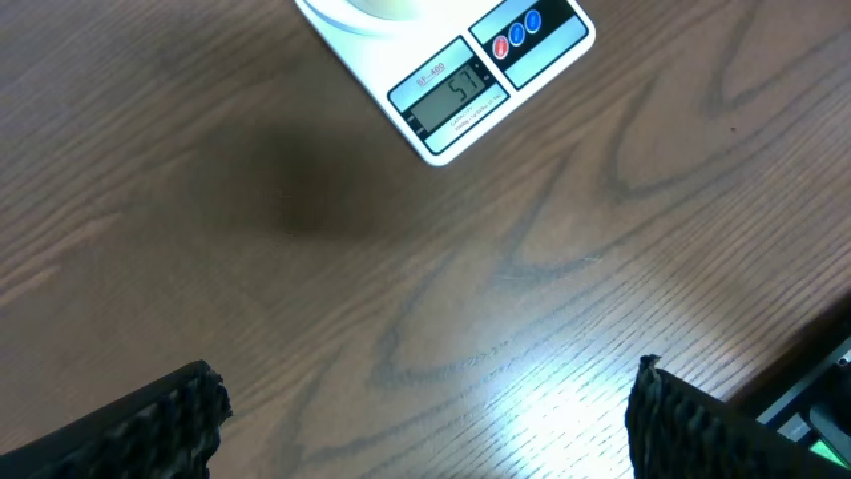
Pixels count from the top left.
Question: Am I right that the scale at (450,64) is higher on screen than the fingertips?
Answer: yes

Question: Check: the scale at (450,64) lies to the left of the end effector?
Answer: no

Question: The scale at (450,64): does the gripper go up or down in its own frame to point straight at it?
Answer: up

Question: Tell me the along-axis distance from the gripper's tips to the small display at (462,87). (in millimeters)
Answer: ~243 millimeters

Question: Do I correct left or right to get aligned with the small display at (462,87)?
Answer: right

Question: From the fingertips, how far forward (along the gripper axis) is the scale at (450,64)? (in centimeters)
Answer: ~24.9 centimeters

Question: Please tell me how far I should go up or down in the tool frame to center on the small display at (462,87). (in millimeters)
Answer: up: 36 millimeters

